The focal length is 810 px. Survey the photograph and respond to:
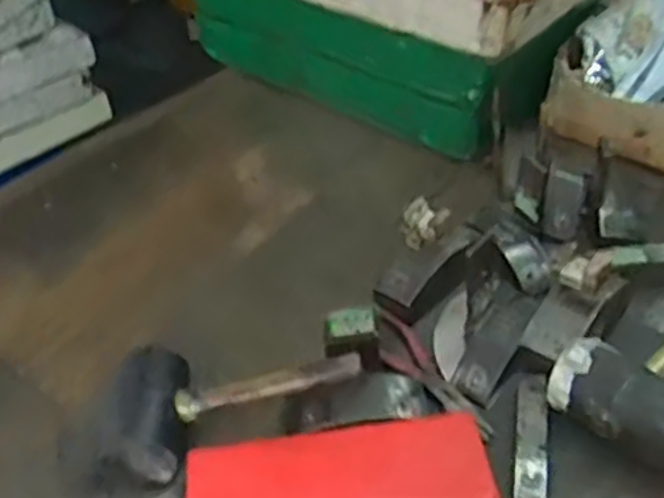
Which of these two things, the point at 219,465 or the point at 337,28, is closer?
the point at 219,465

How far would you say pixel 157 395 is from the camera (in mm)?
722

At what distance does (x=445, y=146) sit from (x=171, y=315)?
1.593 feet

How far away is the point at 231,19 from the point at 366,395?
70.1cm

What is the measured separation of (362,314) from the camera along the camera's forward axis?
2.337 ft

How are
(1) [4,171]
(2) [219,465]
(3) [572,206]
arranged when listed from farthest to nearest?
(1) [4,171] → (3) [572,206] → (2) [219,465]

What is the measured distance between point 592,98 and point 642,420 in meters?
0.499

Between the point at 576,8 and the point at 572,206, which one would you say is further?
the point at 576,8

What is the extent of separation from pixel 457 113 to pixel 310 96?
0.277m

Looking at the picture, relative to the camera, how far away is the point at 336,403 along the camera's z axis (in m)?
0.739

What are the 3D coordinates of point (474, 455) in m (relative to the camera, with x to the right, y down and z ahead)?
(0.124, 0.179, 0.702)

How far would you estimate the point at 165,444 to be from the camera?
705mm

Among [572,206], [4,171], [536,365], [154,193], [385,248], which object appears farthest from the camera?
[4,171]

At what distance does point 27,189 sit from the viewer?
1074 mm

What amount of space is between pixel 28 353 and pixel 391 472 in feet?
1.325

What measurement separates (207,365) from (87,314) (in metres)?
0.134

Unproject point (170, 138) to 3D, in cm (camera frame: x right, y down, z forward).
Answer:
(-22.9, -15.6, 115.3)

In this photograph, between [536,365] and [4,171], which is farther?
[4,171]

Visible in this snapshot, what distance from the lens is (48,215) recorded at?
1089 mm

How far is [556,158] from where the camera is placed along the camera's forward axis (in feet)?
3.537

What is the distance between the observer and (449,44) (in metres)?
1.011

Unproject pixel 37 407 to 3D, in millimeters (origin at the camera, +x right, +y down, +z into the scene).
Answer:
(-286, 154, 787)

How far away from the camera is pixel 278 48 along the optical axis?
1207mm
